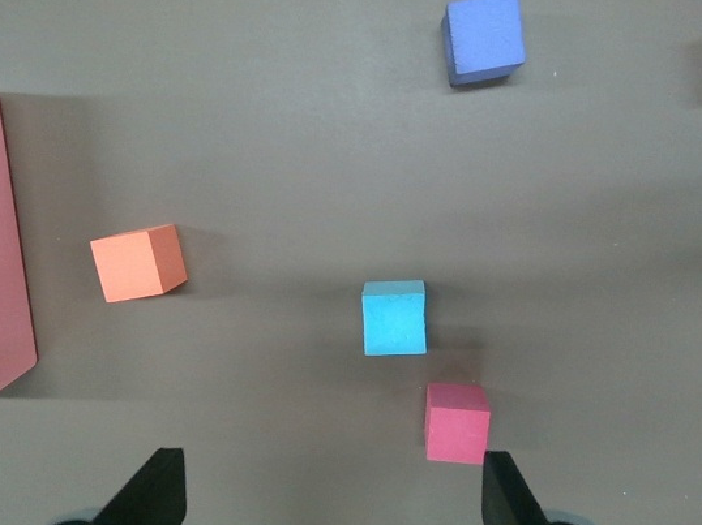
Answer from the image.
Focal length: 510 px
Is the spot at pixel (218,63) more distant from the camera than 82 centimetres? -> no
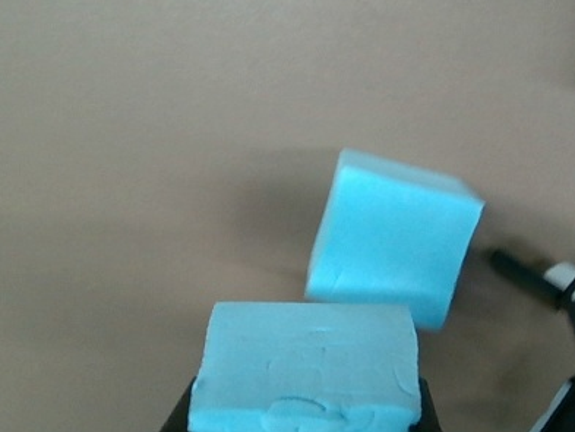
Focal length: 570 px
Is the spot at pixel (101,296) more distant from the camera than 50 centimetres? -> no
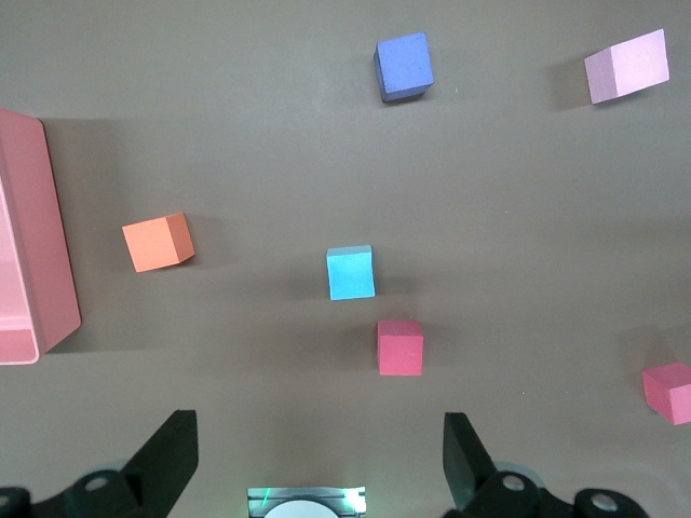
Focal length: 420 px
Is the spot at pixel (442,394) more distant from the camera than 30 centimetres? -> yes
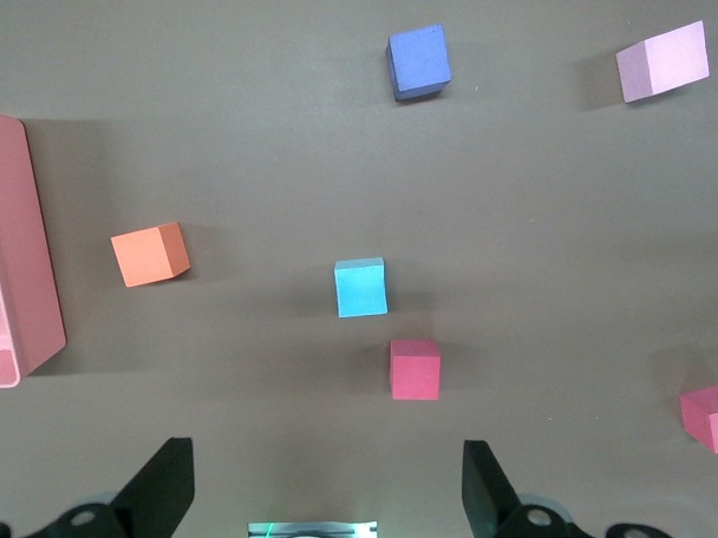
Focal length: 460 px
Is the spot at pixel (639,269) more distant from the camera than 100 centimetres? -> no
